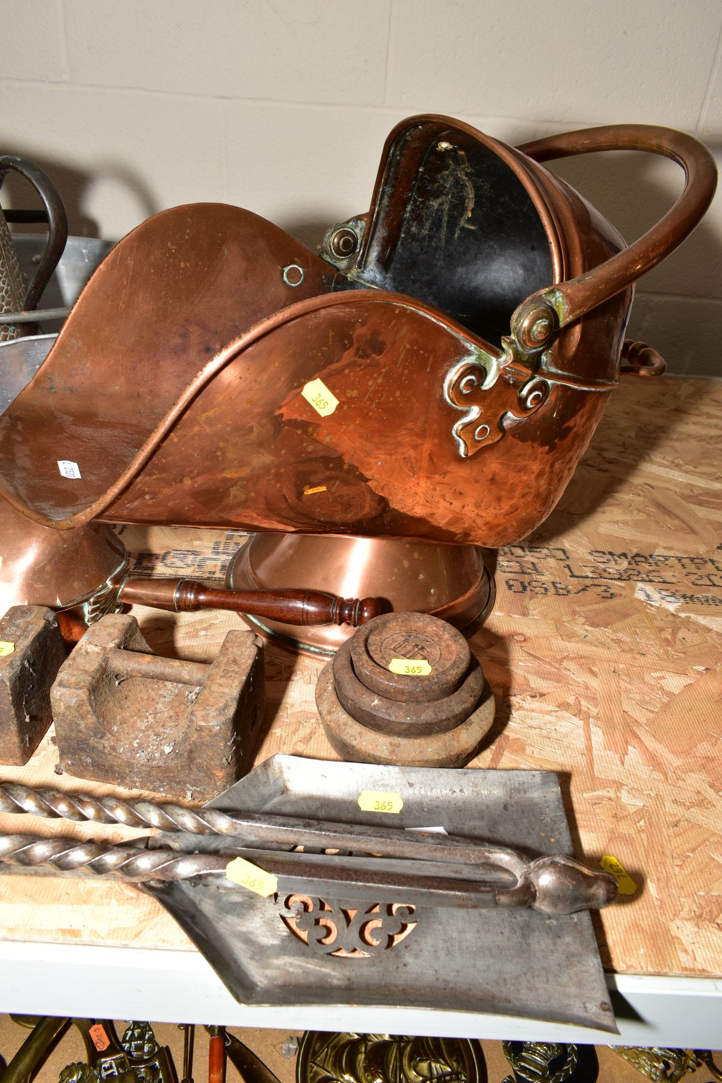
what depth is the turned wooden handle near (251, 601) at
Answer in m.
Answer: 0.795 meters
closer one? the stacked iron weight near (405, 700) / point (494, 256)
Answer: the stacked iron weight near (405, 700)
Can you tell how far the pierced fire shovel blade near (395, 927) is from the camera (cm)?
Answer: 63.6 centimeters
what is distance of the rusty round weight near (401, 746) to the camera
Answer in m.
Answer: 0.702 meters
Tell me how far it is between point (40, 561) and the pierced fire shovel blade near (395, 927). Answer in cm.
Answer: 37.2 centimeters
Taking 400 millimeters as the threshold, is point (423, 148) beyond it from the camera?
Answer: yes
